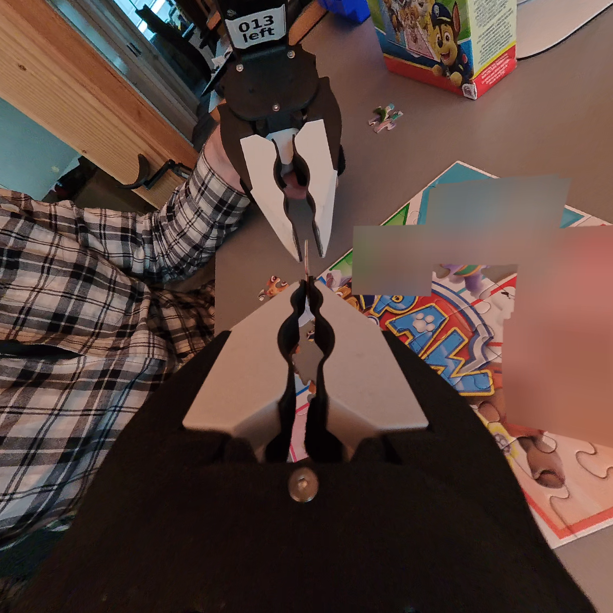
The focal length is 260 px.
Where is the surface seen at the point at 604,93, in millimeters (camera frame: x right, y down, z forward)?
(219, -156, 189)

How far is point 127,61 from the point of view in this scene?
3.77 meters

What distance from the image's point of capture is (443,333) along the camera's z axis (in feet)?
0.60

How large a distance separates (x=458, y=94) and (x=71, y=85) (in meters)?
0.80

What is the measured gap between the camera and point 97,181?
2573mm

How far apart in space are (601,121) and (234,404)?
29.9 cm

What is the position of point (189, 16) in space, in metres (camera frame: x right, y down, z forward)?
(-1.611, -3.990, 3.542)

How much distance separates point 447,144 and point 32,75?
0.86 meters

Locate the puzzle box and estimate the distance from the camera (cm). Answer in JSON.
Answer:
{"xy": [444, 46], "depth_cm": 24.4}

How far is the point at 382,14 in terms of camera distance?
300 mm

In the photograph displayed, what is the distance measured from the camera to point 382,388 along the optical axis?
7.3 cm

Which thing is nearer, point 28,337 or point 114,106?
point 28,337

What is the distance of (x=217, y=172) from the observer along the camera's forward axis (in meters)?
0.33

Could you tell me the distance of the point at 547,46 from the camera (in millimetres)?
230

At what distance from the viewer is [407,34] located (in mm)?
280

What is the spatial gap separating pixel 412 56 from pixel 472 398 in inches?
14.70

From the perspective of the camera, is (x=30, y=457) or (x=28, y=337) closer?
(x=30, y=457)

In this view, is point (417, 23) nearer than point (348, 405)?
No
